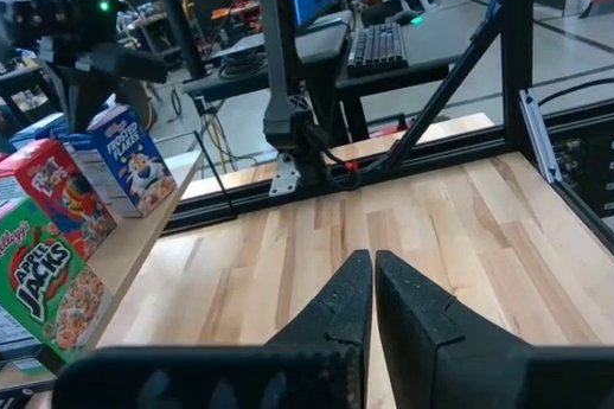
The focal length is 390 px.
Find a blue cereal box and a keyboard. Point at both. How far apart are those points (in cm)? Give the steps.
Blue cereal box: at (114, 153), depth ≈ 44.9 cm
Keyboard: at (377, 49), depth ≈ 108.6 cm
Gap in the image plane ≈ 52.9 cm
Depth gap = 108.6 - 44.9 = 63.7 cm
Straight-line distance = √(gap in the image plane² + depth gap²) = √(52.9² + 63.7²) = 82.8 cm
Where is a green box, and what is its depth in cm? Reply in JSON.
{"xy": [32, 296], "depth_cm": 27.8}
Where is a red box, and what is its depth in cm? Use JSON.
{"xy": [38, 173], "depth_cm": 38.8}
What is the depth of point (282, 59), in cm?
59.1
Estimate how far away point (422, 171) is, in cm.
67.4
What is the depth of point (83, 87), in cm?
38.9
